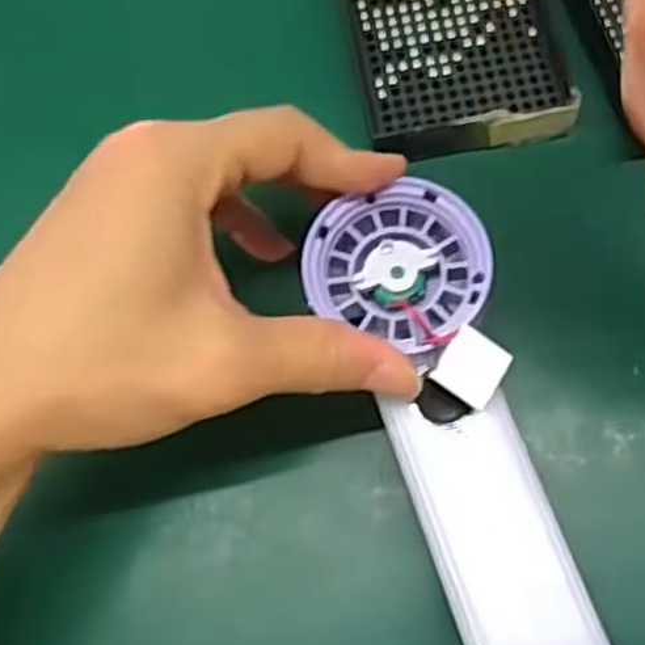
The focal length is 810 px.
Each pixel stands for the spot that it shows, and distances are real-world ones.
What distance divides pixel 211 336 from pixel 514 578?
0.120 m

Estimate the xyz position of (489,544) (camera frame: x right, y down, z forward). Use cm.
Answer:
(5.3, 6.9, 25.8)

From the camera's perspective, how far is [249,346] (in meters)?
0.233

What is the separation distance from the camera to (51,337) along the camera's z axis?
220 mm

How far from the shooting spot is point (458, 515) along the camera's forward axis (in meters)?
0.260

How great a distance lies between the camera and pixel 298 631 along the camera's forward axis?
359mm

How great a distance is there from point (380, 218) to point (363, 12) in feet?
0.393

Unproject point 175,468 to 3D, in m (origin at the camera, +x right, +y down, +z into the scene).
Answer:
(-0.066, 0.066, 0.394)

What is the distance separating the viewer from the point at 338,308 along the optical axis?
276 millimetres

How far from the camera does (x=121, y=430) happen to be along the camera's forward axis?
229 mm

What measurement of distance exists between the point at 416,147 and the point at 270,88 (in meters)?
0.093

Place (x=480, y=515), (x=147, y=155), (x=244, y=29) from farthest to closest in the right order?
(x=244, y=29) > (x=480, y=515) > (x=147, y=155)

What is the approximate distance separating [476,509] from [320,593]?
12.8 centimetres

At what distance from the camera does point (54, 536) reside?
1.112 feet

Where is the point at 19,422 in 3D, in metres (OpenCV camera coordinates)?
(-0.075, 0.024, 0.218)

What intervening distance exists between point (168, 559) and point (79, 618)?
38 mm

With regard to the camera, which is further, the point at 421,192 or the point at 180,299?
the point at 421,192

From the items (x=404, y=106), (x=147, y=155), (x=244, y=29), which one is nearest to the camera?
(x=147, y=155)

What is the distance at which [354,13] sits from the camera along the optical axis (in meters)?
0.349

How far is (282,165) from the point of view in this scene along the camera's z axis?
25.0 cm

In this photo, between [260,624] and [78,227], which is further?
[260,624]

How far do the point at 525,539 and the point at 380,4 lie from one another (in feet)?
0.763
